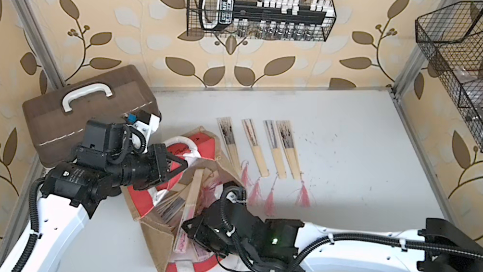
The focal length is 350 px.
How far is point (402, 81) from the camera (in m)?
1.201
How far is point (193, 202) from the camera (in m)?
0.802
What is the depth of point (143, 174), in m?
0.632
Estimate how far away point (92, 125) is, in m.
0.553
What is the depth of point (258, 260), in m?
0.575
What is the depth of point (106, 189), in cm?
54.9
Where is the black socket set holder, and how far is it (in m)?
(219, 10), 0.853 m
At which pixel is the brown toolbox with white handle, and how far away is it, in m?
(60, 116), 0.893 m
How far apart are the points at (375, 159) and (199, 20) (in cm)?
65.2
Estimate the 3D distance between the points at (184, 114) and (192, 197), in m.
0.452
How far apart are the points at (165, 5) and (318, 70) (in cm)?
54.6
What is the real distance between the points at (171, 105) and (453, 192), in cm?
89.2
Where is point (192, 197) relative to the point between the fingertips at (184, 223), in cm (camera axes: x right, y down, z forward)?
1.5, -4.9, 4.5
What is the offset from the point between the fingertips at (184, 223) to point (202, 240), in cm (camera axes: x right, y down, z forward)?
4.2, 0.7, -9.6
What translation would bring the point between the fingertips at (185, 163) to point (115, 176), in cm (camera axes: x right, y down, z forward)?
-11.1, 0.9, -13.0
